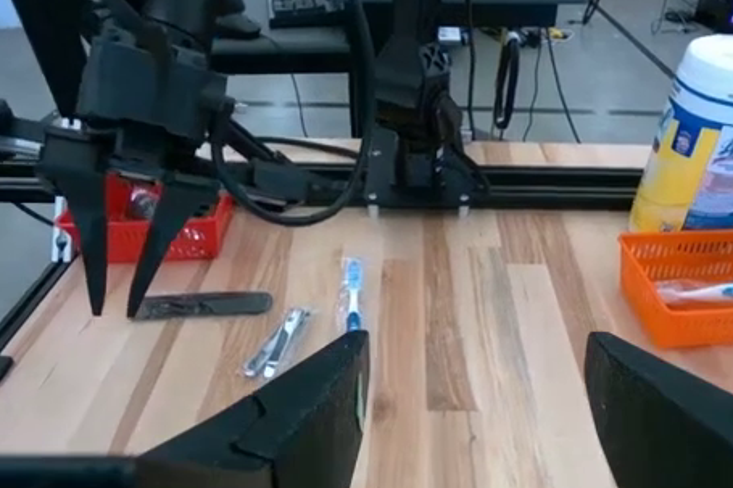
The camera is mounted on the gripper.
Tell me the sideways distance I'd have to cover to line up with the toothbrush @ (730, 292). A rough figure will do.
right by 258 mm
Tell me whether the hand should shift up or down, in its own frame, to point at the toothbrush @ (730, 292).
down
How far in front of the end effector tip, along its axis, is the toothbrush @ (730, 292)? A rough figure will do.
approx. 328 mm
